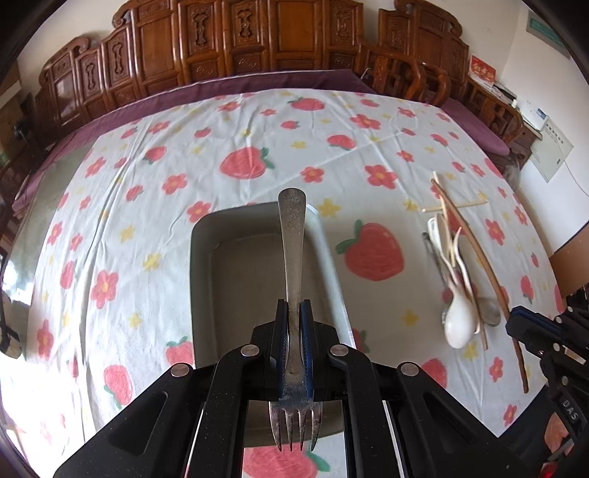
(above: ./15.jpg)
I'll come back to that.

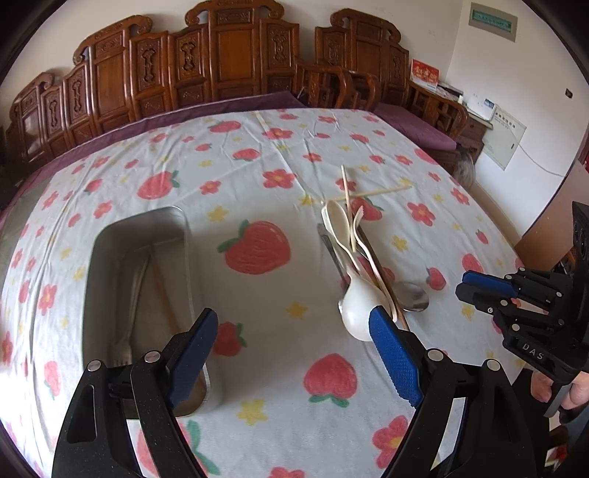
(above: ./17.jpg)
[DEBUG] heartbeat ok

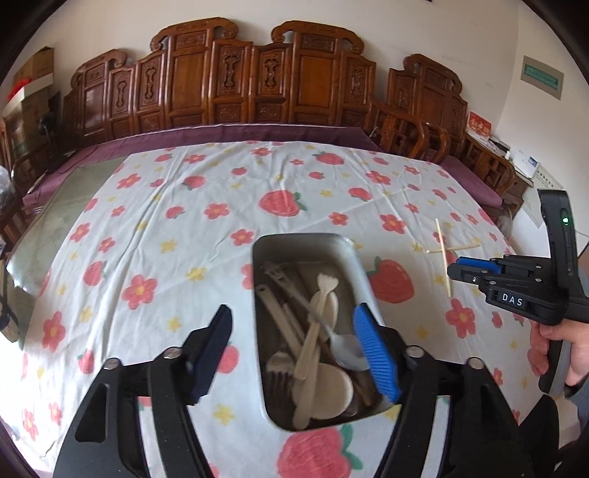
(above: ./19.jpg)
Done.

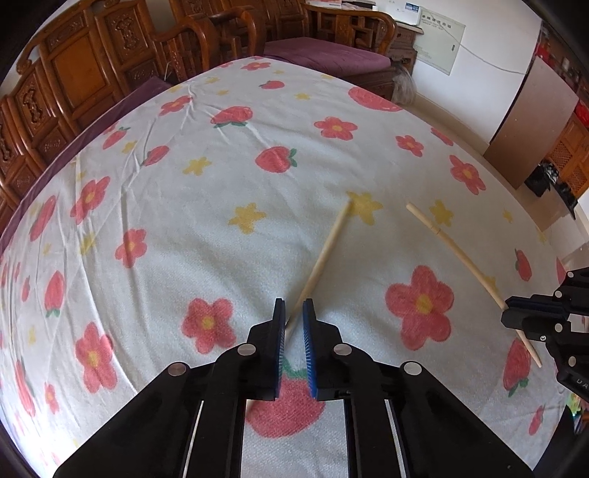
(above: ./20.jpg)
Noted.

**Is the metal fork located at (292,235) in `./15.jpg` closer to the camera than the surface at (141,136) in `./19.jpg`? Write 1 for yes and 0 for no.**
1

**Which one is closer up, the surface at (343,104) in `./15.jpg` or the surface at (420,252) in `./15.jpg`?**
the surface at (420,252) in `./15.jpg`

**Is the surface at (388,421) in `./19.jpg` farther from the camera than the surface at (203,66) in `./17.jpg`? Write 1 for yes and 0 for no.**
0

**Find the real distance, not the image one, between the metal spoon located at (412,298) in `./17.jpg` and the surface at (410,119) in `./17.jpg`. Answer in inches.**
roughly 47 inches

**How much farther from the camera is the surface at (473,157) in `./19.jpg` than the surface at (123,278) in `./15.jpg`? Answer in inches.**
35 inches

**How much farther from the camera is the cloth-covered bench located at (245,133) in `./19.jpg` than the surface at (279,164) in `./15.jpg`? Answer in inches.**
24 inches

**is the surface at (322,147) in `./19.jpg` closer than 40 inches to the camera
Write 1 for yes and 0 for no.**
1

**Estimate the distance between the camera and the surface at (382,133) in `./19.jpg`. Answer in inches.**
roughly 39 inches

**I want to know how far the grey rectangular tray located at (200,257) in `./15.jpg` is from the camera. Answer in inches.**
roughly 8 inches

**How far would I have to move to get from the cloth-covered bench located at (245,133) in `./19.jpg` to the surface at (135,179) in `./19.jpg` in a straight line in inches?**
roughly 26 inches

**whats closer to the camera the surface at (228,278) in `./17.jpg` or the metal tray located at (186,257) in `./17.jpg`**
the metal tray located at (186,257) in `./17.jpg`

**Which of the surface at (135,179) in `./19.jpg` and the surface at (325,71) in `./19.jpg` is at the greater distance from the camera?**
the surface at (325,71) in `./19.jpg`

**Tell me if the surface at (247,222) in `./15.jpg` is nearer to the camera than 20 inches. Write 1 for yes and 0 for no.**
1

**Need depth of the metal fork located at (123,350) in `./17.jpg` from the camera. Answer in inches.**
roughly 6 inches

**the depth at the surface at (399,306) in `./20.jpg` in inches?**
roughly 5 inches

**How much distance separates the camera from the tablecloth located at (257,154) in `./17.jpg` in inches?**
roughly 16 inches

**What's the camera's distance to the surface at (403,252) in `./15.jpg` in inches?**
roughly 10 inches

